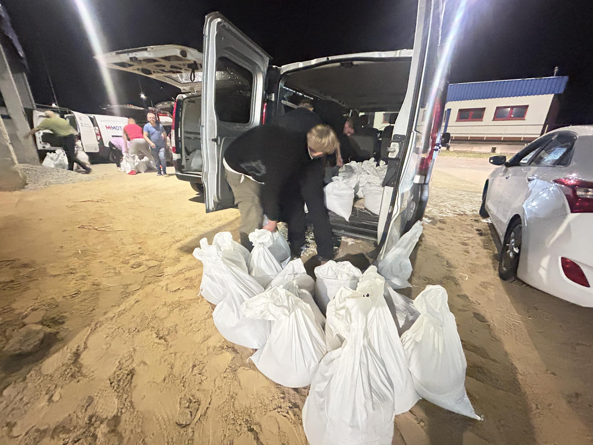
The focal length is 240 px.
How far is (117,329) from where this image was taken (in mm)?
1630

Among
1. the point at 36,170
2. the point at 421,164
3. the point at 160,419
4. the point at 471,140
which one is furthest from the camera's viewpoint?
the point at 471,140

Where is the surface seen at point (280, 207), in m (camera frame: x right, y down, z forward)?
(-0.16, -0.14, 2.33)

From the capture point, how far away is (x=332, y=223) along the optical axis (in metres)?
2.64

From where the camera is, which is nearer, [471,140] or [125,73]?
[125,73]

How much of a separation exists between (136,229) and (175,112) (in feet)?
7.72

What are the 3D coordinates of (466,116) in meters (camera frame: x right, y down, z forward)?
(13.55, -8.47, 19.14)

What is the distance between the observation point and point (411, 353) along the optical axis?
45.0 inches

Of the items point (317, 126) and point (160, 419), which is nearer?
point (160, 419)

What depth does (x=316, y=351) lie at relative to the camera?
1219 millimetres

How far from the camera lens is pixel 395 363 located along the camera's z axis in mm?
1103

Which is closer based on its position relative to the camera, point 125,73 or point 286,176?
point 286,176

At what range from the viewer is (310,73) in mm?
3166

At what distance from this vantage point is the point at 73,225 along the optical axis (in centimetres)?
321

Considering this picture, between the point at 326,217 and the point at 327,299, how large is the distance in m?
0.94

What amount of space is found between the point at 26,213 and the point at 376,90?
5787 millimetres

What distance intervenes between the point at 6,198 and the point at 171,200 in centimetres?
267

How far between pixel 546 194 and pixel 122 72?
63.6 ft

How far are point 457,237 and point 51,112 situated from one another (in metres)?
9.14

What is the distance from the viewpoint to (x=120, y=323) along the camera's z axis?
1680mm

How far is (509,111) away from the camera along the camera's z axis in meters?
17.5

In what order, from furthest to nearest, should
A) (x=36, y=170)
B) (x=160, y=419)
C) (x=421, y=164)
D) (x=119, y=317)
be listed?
(x=36, y=170)
(x=421, y=164)
(x=119, y=317)
(x=160, y=419)

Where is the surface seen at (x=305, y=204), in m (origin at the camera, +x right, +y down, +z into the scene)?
(0.10, -0.19, 2.51)
